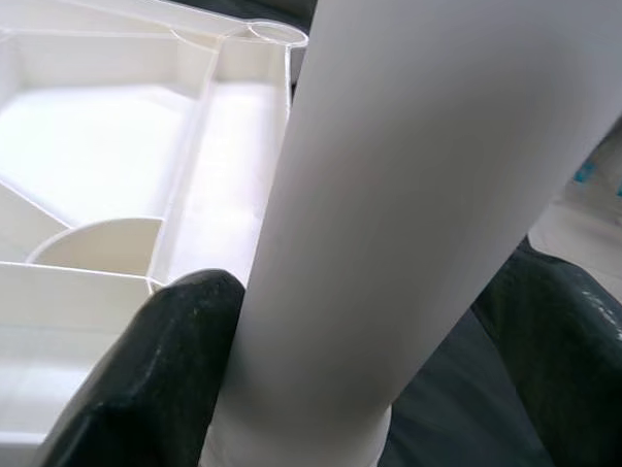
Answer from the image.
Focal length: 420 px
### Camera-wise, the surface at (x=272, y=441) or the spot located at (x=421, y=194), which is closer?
The spot located at (x=421, y=194)

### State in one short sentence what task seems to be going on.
The gripper seems to be picking up or placing a smooth white cylinder.

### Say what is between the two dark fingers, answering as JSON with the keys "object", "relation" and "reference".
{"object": "white cylinder", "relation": "between", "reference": "dark fingers"}

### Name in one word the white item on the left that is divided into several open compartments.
organizer

